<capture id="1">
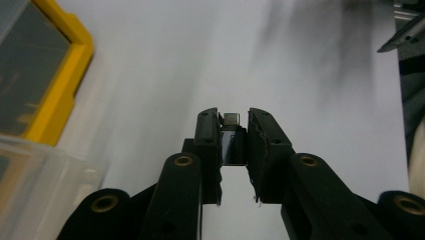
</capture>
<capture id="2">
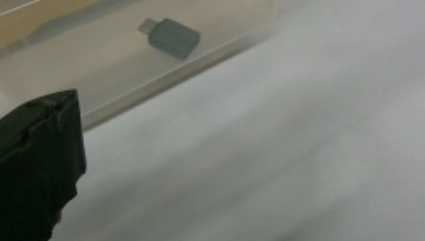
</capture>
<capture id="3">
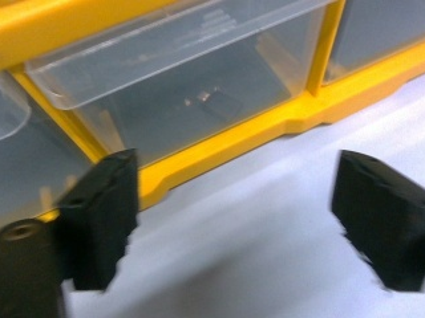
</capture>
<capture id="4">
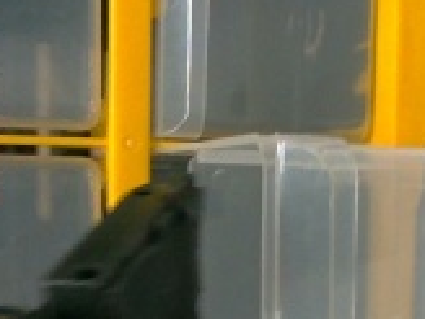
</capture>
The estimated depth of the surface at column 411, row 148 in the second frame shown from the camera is 16 centimeters.
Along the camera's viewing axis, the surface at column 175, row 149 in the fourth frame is 18 centimeters out.
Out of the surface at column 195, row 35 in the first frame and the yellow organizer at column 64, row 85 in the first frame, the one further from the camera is the surface at column 195, row 35 in the first frame.
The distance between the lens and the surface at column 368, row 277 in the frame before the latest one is 14 centimeters.
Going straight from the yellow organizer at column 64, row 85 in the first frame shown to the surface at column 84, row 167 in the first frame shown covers 9 centimeters.
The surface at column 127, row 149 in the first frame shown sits 22 centimeters from the camera.
